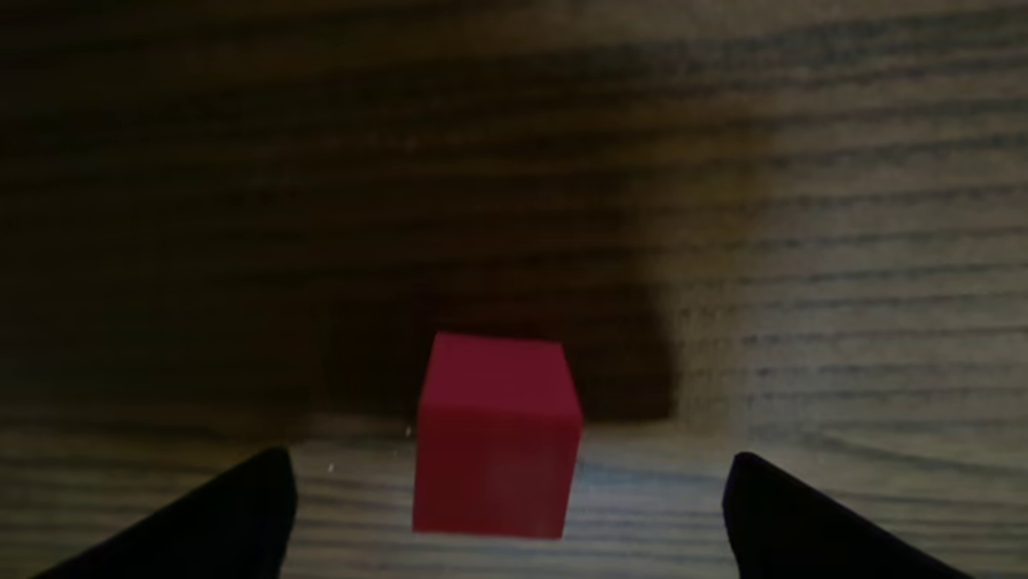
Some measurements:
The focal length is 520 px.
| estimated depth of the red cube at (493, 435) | 78 mm |
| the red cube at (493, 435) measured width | 25 mm |
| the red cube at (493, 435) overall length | 36 mm |
